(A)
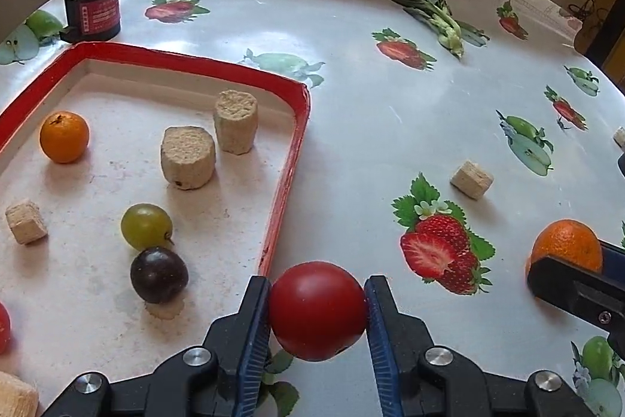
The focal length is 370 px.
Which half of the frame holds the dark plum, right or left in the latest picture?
Left
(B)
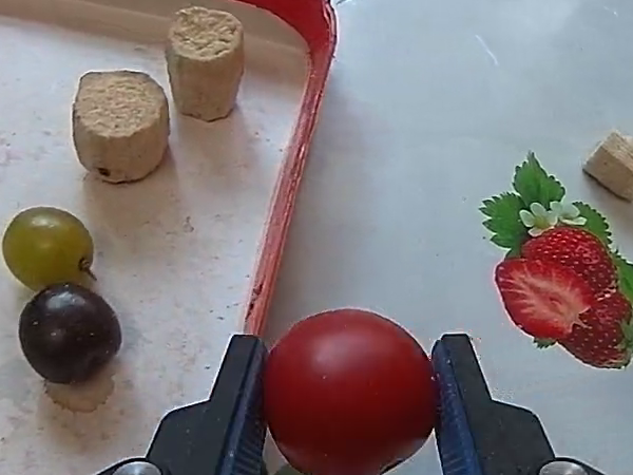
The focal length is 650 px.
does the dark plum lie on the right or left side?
Left
